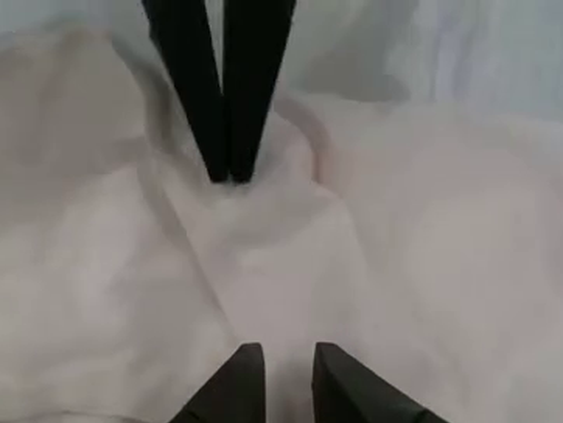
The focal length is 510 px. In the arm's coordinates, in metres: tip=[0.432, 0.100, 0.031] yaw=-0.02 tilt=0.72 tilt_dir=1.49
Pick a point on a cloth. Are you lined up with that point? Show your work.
Cloth: pixel (434, 227)
Spot straight below the gripper: (278, 380)
Offset right in the picture ≈ 0.045 m
Offset up in the picture ≈ 0.043 m
Picture right, in the arm's axes = (cos(yaw), sin(yaw)) = (cos(-0.02), sin(-0.02)) = (1.000, -0.020)
Picture up, in the arm's axes = (-sin(yaw), cos(yaw)) = (0.020, 1.000)
Move = offset right × picture right + offset up × picture up = 0.045 × (1.000, -0.020) + 0.043 × (0.020, 1.000) = (0.046, 0.042) m
New position = tip + move = (0.432, 0.100) + (0.046, 0.042) = (0.478, 0.142) m
Distance to move = √(0.046² + 0.042²) = 0.062 m
Lined up (within 0.02 m)? 0.062 ≥ 0.02, so no
